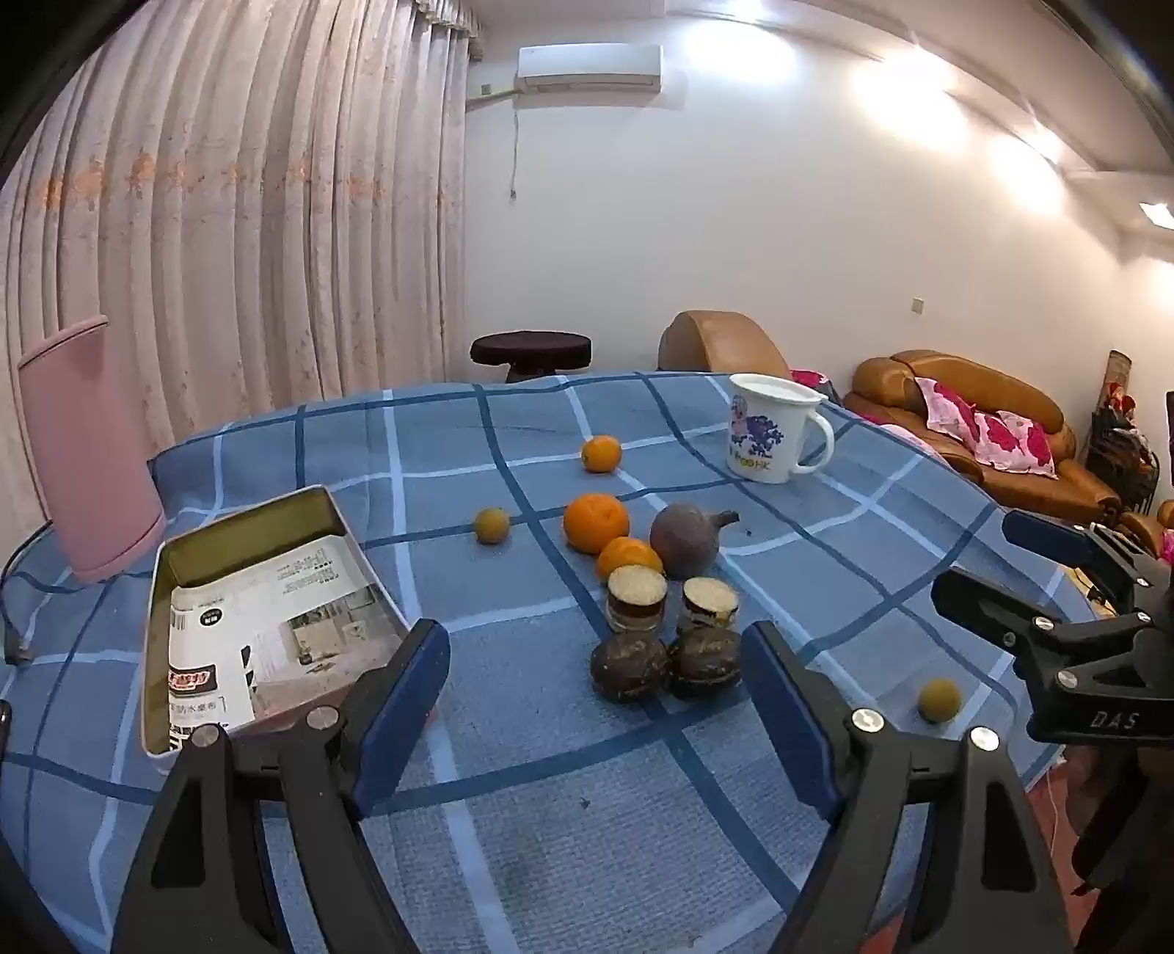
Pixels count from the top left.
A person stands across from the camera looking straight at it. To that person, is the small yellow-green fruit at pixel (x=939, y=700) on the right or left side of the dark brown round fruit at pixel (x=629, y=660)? left
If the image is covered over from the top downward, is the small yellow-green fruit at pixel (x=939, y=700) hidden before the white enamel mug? no
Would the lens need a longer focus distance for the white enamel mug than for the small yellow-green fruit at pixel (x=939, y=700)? yes
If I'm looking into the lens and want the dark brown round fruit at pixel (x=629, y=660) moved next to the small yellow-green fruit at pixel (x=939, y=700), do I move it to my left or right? left
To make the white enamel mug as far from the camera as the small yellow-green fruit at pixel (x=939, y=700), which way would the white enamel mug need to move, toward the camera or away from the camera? toward the camera
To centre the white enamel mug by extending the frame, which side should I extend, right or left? right
